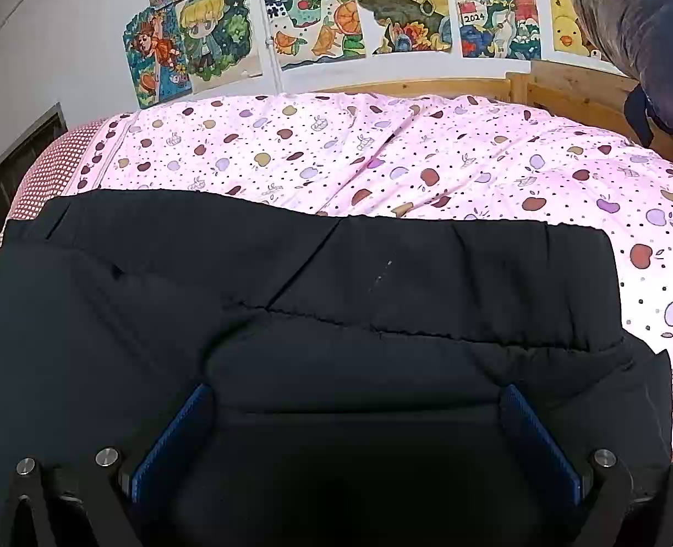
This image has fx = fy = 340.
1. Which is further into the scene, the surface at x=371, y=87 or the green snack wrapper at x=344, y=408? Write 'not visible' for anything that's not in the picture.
not visible
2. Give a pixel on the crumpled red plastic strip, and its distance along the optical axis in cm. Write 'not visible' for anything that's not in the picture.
not visible
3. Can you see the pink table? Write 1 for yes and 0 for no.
0
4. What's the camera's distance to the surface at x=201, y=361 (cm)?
14.0 cm.
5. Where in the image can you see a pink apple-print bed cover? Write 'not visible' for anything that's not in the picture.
x=463, y=164
